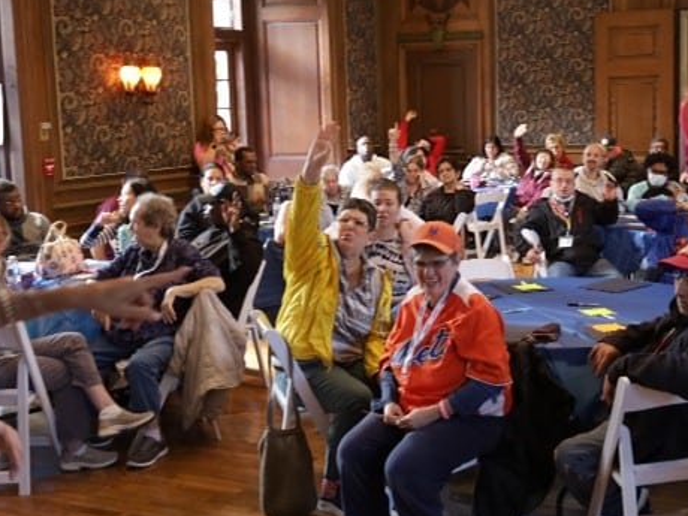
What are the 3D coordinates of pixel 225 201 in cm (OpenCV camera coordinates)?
(-66, -32, 569)

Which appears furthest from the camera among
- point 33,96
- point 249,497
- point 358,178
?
point 358,178

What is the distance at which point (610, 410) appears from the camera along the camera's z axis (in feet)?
11.4

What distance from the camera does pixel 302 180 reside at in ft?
13.4

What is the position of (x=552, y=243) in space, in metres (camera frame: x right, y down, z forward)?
(1.43, -0.10, 6.60)

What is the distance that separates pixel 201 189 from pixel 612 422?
6.21 meters

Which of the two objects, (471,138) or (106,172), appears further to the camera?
(471,138)

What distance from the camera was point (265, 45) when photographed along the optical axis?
1180 cm

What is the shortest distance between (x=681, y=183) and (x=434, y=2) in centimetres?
501

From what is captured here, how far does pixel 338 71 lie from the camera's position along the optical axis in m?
11.5

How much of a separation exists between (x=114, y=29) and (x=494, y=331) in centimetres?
598

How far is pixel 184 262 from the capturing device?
500cm

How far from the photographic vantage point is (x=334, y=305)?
13.8 feet

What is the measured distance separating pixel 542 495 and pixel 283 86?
28.6 ft

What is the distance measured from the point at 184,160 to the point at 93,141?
1.08m

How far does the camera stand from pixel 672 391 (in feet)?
10.4

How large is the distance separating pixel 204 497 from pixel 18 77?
14.7ft

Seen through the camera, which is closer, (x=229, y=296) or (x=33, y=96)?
(x=229, y=296)

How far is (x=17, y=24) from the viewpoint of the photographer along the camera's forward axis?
7670 millimetres

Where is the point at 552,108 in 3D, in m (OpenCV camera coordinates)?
(2.48, -1.78, 11.43)

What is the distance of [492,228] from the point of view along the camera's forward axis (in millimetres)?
7597

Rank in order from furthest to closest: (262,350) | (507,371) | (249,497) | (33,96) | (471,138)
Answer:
1. (471,138)
2. (33,96)
3. (262,350)
4. (249,497)
5. (507,371)

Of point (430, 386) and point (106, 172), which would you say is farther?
point (106, 172)
